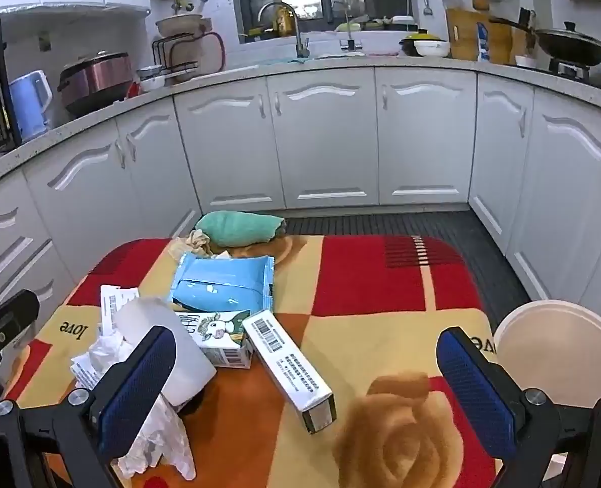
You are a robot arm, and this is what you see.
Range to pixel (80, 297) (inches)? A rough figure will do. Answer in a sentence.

Pixel (80, 297) is at a depth of 15in.

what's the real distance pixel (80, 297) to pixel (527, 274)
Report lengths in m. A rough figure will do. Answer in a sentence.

The actual distance between pixel (80, 297) and pixel (527, 274) is close to 1.20m.

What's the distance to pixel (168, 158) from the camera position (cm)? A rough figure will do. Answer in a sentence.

The depth of pixel (168, 158) is 125cm.

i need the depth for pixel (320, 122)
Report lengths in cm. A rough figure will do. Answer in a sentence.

The distance between the lens and pixel (320, 122) is 127cm.

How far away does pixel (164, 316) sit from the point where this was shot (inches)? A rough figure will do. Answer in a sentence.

Pixel (164, 316) lies at roughly 9in from the camera.

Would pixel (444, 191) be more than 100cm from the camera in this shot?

yes

